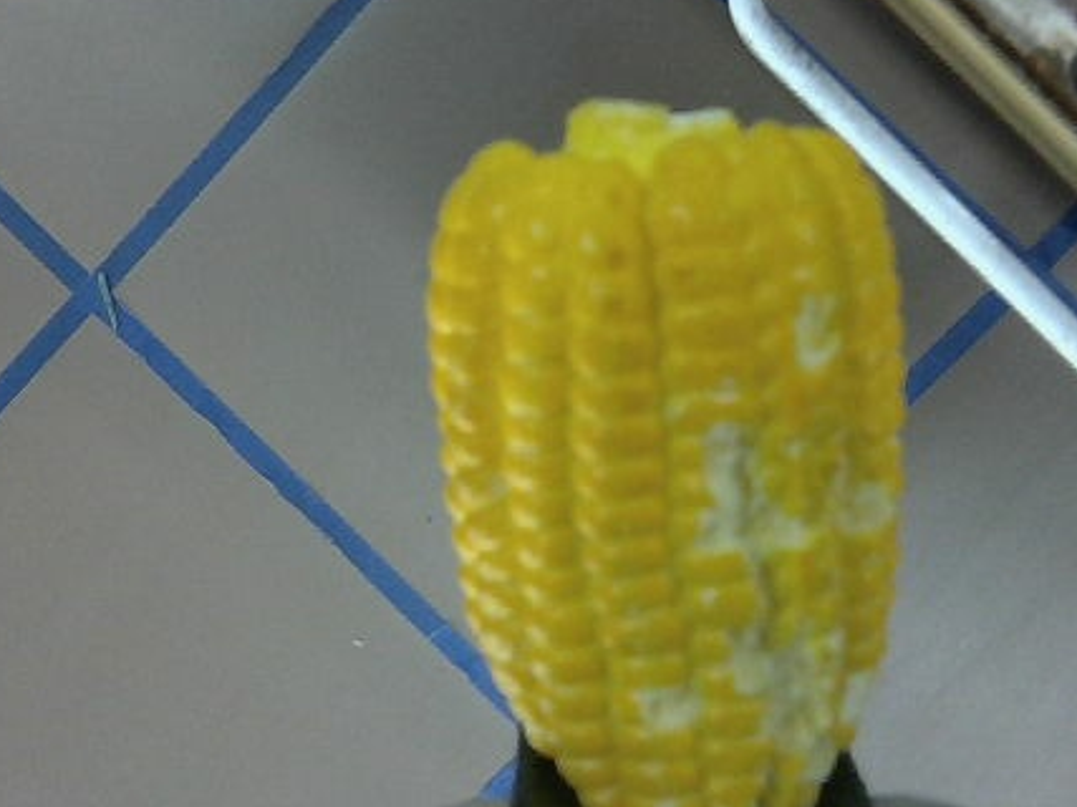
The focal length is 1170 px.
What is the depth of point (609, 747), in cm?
12.1
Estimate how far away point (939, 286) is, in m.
0.416
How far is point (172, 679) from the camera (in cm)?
44.8
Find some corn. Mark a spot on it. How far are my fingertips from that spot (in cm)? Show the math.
Where the fingertips would meet: at (670, 749), depth: about 16.0 cm
Corn: at (664, 326), depth: about 11.0 cm
Ahead = object depth - fingertip depth = 11.0 - 16.0 = -5.0 cm
Right of the fingertips: about -0.4 cm
Down from the fingertips: about -5.8 cm
Total distance = sqrt(ahead^2 + right^2 + down^2) = sqrt((-5.0)^2 + (-0.4)^2 + (-5.8)^2) = 7.7 cm
